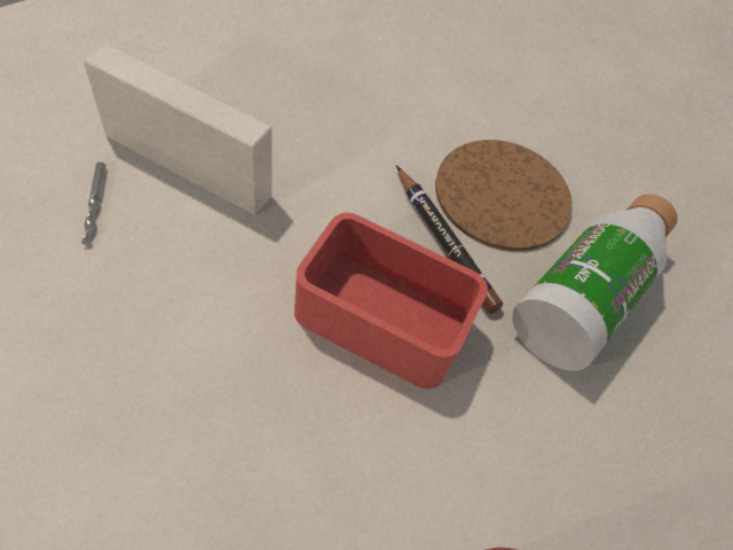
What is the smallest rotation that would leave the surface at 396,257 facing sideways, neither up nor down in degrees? 0 deg
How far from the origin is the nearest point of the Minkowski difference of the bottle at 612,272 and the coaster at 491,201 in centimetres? 1.9 cm
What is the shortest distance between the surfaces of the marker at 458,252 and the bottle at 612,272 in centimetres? 1.2 cm
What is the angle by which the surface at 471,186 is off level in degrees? 0 deg
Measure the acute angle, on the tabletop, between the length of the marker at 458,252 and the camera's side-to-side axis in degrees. 62 deg
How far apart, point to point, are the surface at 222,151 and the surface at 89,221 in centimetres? 9.2 cm
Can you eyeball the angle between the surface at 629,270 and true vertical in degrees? 66 deg
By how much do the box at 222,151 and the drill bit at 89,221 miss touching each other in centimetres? 2.1 cm
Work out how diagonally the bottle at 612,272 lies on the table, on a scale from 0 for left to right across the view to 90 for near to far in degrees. 48 deg
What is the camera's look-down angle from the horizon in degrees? 57 deg
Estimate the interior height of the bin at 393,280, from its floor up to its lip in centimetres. 3.7 cm
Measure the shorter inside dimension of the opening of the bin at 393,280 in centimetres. 5.0 cm
